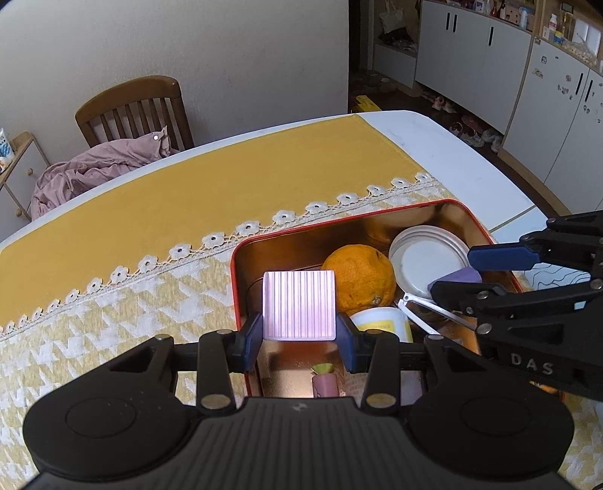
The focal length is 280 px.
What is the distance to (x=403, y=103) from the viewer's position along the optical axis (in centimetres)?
206.3

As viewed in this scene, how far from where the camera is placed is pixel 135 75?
711mm

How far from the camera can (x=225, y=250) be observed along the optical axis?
25.8 centimetres

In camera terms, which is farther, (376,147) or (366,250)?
(376,147)

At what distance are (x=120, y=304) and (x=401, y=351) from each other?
9.74 inches

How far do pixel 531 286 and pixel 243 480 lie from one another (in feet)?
1.009

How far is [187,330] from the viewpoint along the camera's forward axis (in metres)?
0.213

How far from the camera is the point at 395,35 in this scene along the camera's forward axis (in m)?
2.051

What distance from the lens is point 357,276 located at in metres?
0.170

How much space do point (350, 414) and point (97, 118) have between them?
1117mm

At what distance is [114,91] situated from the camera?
0.665 m

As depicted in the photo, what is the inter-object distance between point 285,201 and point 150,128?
0.815 meters

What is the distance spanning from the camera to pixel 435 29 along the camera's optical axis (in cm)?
148.4

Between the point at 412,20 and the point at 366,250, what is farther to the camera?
the point at 412,20

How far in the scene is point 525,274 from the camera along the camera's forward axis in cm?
22.5

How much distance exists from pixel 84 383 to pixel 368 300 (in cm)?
15.1

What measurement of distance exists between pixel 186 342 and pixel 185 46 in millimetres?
971

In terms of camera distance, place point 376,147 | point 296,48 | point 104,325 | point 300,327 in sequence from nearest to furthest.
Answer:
point 300,327, point 104,325, point 376,147, point 296,48

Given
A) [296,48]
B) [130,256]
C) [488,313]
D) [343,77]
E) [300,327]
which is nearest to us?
[488,313]

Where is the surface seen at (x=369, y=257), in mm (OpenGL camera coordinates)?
(45, -4, -176)

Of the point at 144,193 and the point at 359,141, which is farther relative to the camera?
the point at 359,141

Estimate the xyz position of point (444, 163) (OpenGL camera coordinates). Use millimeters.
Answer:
(197, 120, -334)

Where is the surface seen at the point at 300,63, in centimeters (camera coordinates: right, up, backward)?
(0.5, 73.8, -93.5)
